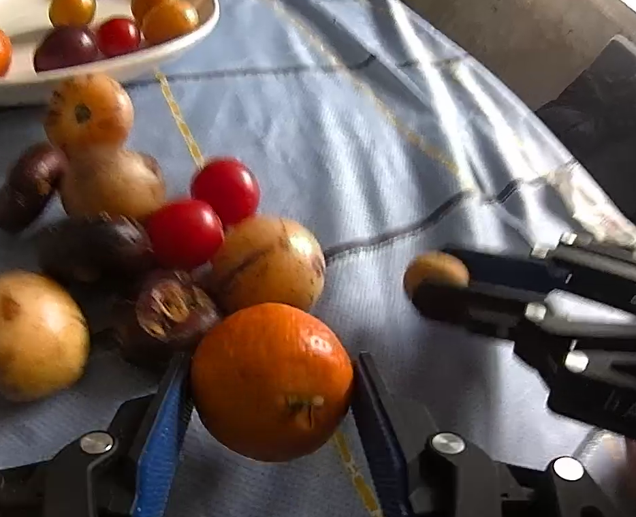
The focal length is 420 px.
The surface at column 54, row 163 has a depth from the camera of 14.1 centimetres.
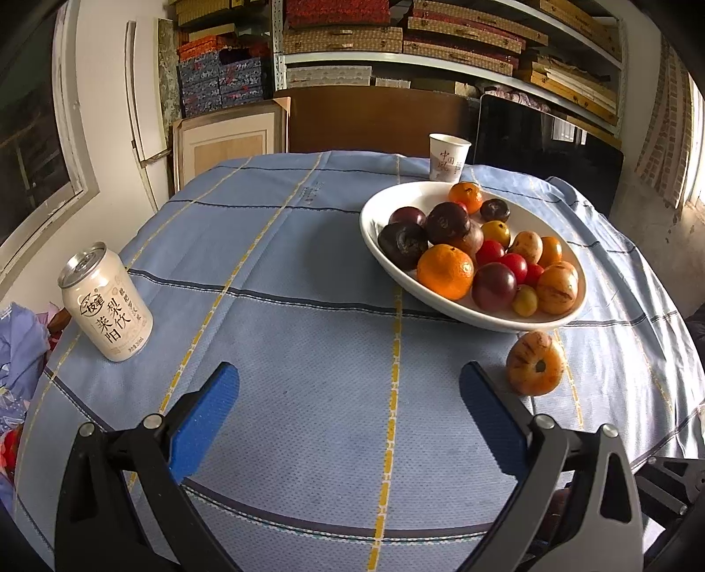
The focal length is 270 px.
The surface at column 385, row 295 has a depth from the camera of 23.4 centimetres.
